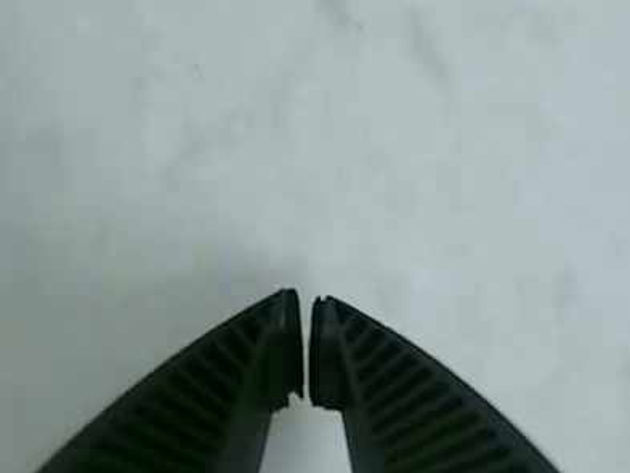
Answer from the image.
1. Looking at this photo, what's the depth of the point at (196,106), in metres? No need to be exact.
0.14 m.
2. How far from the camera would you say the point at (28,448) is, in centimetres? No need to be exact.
14 cm.
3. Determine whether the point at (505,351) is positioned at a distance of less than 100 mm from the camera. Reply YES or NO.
NO.
